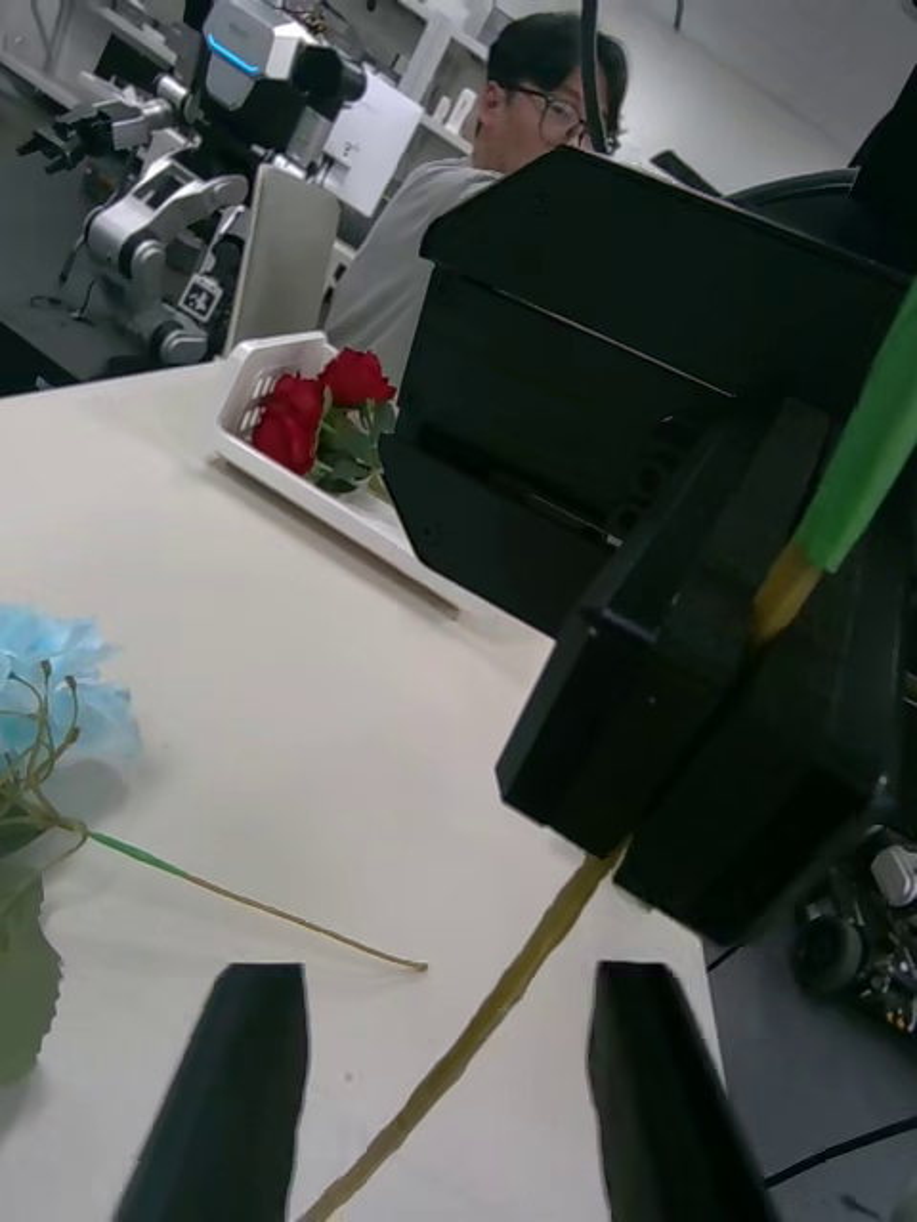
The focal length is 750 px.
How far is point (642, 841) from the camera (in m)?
0.069
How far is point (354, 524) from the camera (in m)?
0.751
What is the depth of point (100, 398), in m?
0.740
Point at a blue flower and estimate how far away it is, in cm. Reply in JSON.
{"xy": [104, 718], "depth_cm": 37.9}
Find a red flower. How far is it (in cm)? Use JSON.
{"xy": [348, 379], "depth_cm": 84.5}
